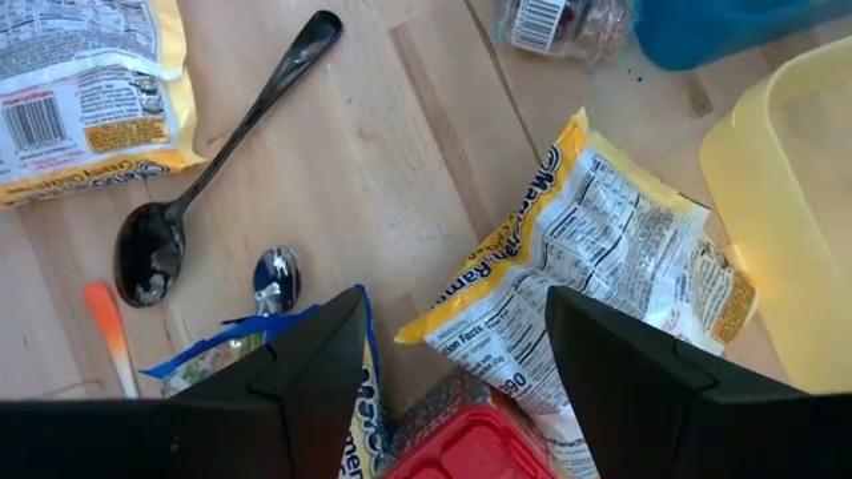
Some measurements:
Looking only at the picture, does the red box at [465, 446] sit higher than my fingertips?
No.
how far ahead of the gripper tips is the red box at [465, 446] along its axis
I'd say 0.015 m.
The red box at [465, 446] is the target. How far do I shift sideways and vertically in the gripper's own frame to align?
The sideways and vertical offset from the gripper's axis to the red box at [465, 446] is 0.003 m to the right and 0.061 m down.
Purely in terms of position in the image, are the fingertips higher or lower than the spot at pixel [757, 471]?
In the image, the fingertips appear higher than the spot at pixel [757, 471].
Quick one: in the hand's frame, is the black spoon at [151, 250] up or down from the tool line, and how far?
For the arm to point straight at the black spoon at [151, 250], its up/down shift in the gripper's own frame is 0.035 m down.
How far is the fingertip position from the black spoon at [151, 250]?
Looks like 0.208 m.
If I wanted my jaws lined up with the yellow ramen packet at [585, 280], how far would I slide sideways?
Roughly 0.050 m to the right for the yellow ramen packet at [585, 280].
